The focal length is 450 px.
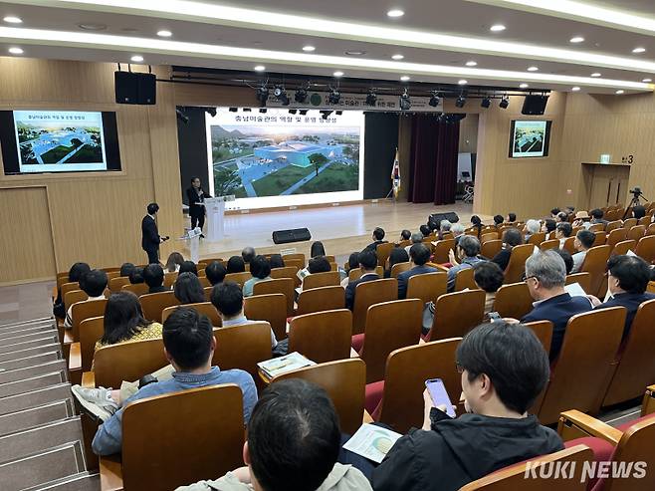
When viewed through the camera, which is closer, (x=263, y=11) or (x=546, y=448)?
(x=546, y=448)

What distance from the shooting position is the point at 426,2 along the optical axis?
4430 mm

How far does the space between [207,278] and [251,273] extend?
52 cm

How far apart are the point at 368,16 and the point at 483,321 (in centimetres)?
358

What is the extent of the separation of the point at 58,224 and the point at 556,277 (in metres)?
8.70

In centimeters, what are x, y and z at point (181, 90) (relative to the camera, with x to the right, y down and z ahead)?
(-293, -312, 907)

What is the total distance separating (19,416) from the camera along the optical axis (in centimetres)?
339

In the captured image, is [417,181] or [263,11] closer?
[263,11]

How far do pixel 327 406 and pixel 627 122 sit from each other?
15184 millimetres

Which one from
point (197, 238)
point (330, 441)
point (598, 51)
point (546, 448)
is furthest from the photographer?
point (197, 238)

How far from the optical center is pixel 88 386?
246 cm

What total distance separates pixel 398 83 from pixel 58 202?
791 centimetres

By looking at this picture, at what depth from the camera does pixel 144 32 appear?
5.39 m

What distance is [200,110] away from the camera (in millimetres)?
13188

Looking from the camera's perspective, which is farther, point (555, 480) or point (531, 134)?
point (531, 134)

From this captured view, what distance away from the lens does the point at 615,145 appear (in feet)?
43.5

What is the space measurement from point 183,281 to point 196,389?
2.10 m

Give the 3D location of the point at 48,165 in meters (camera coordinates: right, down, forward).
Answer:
(-5.13, -1.46, 8.30)

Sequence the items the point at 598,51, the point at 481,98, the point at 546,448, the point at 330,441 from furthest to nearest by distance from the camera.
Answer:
the point at 481,98, the point at 598,51, the point at 546,448, the point at 330,441

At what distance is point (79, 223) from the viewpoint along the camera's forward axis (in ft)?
28.5

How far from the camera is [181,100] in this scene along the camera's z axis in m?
9.12

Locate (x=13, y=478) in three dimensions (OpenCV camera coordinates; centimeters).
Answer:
(-184, 137, 265)

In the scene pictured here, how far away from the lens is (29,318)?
655 cm
